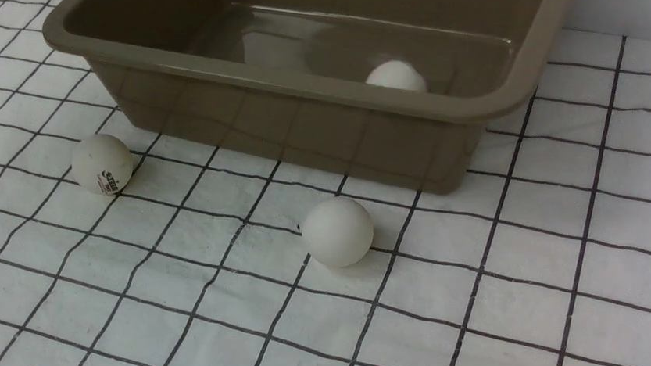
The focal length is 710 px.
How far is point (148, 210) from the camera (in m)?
0.470
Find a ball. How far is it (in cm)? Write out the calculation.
Pixel: (338, 228)
Opposite edges: (325, 201), (352, 264)
Apparent size = sqrt((352 - 325)**2 + (264 - 201)**2) = 69 px
Real size ~ 3.8 cm
Distance = focal length * real size / apparent size = 710 * 3.8 / 69 = 39.1 cm
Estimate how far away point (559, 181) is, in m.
0.429
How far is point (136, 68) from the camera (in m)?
0.428
